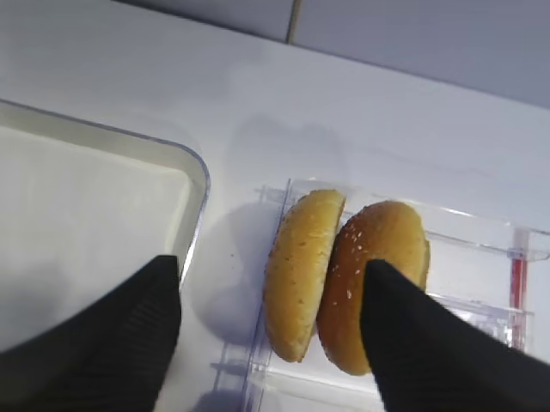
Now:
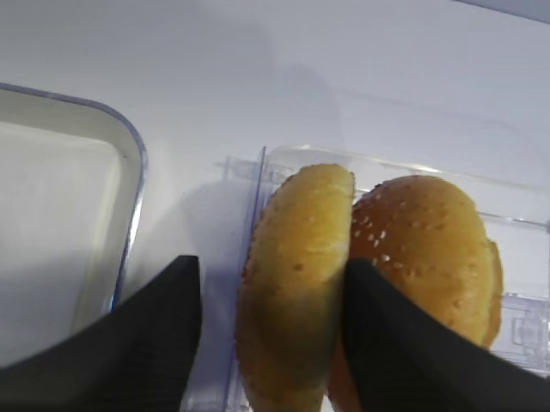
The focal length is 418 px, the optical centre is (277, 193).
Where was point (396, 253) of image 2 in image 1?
[365, 244]
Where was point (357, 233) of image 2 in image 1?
[346, 235]
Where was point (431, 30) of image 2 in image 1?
[421, 100]
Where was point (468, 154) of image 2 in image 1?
[446, 193]
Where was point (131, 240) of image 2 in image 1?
[195, 237]
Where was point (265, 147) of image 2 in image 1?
[290, 179]
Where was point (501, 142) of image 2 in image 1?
[473, 186]
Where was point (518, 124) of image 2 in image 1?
[488, 172]
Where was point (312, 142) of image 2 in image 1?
[326, 178]
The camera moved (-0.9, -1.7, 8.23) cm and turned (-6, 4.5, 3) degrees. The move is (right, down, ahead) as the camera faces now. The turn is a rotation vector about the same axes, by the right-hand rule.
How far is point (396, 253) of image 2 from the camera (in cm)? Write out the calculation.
Match in image 1: (365, 244)
Lens distortion: small
Without the rotation = (365, 244) rotated by (6, -4.5, -3) degrees = (332, 196)
Disparity in x = 332 - 396 = -64 px
Pixels from centre = 332 - 277 = 55 px
Depth = (focal length × move right - pixels from centre × move ahead) / disparity = (418 × (-0.9) - 55 × 8.23) / (-64) = (-376.2 - 452.65) / (-64) = -828.85 / (-64) = 13.0 cm
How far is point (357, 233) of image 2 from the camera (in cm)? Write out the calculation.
Match in image 1: (346, 235)
Lens distortion: small
Without the rotation = (346, 235) rotated by (6, -4.5, -3) degrees = (313, 188)
Disparity in y = 188 - 233 = -45 px
Pixels from centre = 188 - 193 = -5 px
Depth = (focal length × move down - pixels from centre × move ahead) / disparity = (418 × (-1.7) - (-5) × 8.23) / (-45) = (-710.6 - (-41.15)) / (-45) = -669.45 / (-45) = 14.9 cm
